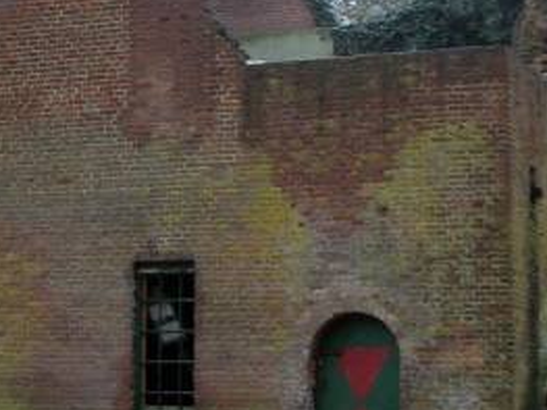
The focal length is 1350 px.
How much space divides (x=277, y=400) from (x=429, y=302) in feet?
6.14

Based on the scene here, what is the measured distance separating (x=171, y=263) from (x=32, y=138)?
2.18 metres

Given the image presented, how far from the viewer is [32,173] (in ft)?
49.6

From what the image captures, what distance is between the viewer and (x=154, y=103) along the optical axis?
48.1ft

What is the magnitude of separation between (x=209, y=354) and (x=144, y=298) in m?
1.03

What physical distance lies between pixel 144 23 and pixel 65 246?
8.53 feet

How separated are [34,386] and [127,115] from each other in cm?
314

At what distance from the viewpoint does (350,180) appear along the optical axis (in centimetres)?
1385

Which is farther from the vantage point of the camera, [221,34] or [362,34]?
[362,34]

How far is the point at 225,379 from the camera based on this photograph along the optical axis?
1415 centimetres

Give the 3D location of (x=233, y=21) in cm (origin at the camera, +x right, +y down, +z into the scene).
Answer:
(-58, -267, 1956)

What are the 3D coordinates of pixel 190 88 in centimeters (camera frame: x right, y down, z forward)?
(-90, -126, 1451)

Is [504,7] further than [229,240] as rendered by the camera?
Yes

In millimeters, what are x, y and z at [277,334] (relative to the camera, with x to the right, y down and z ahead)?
(43, 1331, 13998)

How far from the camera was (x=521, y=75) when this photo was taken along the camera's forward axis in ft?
47.0

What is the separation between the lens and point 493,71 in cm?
1352

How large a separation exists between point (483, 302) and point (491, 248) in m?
0.54

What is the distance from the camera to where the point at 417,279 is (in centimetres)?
1359

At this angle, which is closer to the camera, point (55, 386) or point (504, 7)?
point (55, 386)

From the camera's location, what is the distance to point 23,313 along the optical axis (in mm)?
15029

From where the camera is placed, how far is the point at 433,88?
44.8 feet
